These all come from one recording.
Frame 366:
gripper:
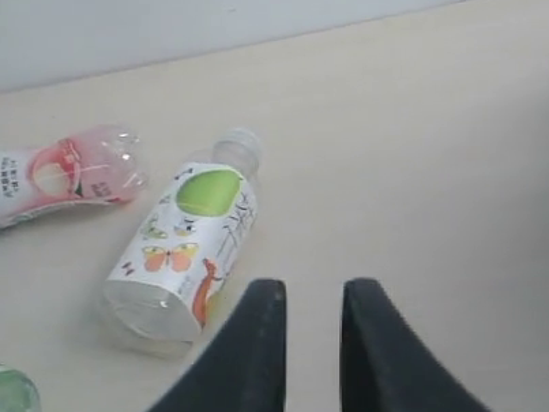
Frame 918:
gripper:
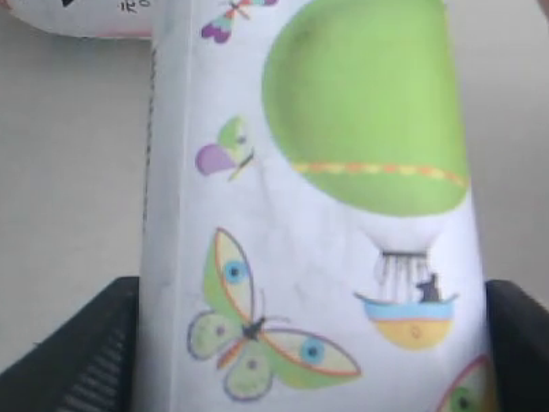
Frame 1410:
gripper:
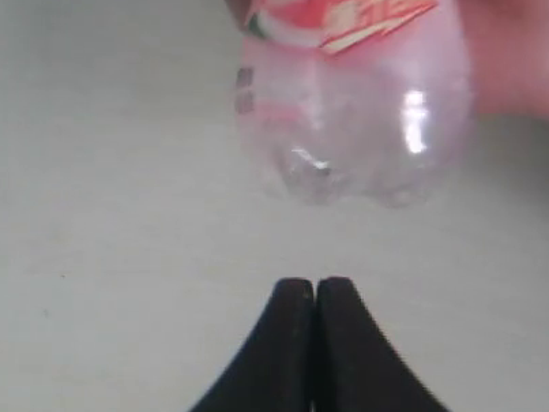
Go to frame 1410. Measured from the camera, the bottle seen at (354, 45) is 15.4 centimeters away.
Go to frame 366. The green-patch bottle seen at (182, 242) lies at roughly 45.2 centimeters from the camera.
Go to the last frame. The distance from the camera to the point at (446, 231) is 30.8 centimeters.
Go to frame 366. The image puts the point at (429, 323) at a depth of 43.5 centimeters.
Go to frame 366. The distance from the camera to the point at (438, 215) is 49.5 centimeters.
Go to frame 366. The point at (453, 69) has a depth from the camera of 61.4 centimeters.
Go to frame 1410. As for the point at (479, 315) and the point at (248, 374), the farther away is the point at (479, 315).
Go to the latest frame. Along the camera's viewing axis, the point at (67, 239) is 31.1 centimeters out.
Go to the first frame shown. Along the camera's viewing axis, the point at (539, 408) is 38.2 centimeters out.
